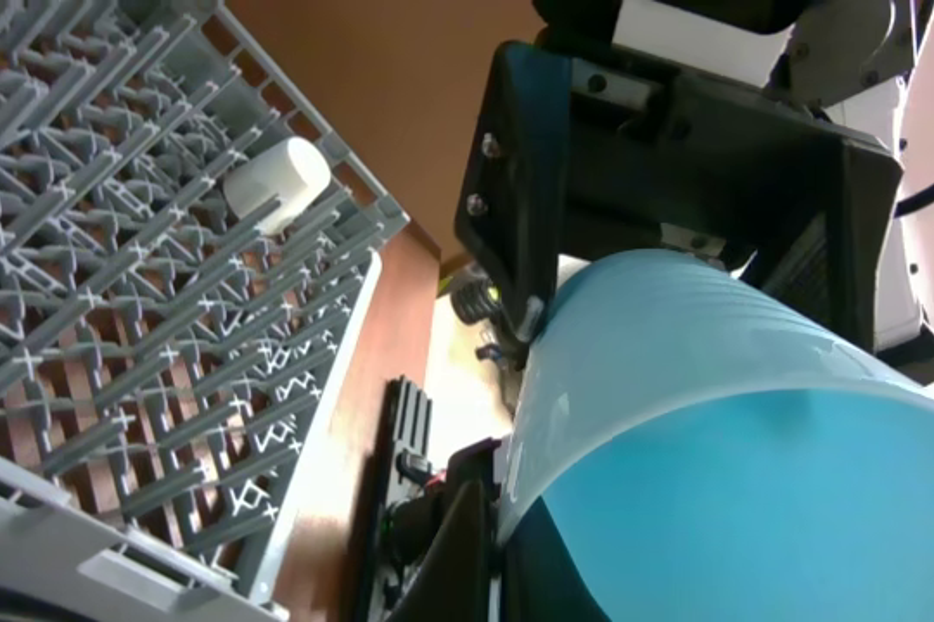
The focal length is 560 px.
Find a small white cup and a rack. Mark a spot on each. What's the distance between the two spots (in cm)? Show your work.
Small white cup: at (277, 182), depth ≈ 53.5 cm
Rack: at (121, 260), depth ≈ 41.0 cm
Gap in the image plane ≈ 10.8 cm
Depth gap = 53.5 - 41.0 = 12.5 cm
Distance = sqrt(gap in the image plane^2 + depth gap^2) = sqrt(10.8^2 + 12.5^2) = 16.5 cm
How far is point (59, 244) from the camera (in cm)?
40.5
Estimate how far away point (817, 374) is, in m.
0.071
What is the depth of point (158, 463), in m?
0.403
